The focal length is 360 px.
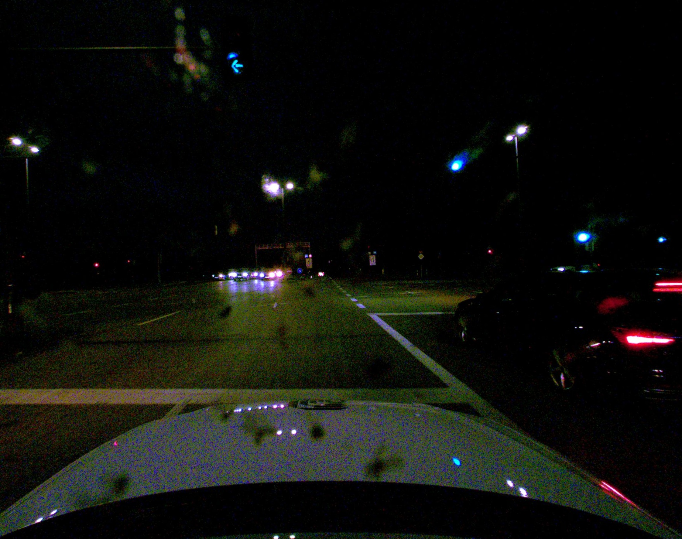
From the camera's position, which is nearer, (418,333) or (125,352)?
(125,352)

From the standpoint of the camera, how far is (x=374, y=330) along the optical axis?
869 centimetres

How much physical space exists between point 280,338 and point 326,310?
5.34m

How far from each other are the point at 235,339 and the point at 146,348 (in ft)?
5.82

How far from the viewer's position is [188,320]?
424 inches

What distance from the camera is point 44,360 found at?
19.5 feet

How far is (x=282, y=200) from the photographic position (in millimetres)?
41737

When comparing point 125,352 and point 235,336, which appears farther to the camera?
point 235,336

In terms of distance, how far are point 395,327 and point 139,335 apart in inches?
245

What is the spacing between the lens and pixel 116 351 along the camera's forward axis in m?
6.62

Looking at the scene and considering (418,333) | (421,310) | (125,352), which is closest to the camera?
(125,352)

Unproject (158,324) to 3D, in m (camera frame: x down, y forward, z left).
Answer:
(1.57, 9.90, 5.22)

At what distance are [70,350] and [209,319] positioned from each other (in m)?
4.39

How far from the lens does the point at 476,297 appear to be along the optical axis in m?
6.33

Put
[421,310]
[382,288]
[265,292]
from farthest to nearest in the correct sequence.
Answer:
[382,288]
[265,292]
[421,310]

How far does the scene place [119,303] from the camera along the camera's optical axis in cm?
1739

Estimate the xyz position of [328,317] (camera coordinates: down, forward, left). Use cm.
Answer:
(149, 1118, 38)

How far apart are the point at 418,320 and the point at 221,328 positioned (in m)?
5.47

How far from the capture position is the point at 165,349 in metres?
6.79

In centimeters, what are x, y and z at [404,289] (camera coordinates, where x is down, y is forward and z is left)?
(131, 2414, -419)

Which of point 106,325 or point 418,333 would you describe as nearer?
point 418,333

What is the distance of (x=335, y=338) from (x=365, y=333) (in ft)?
2.80

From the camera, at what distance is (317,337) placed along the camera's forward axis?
26.0ft
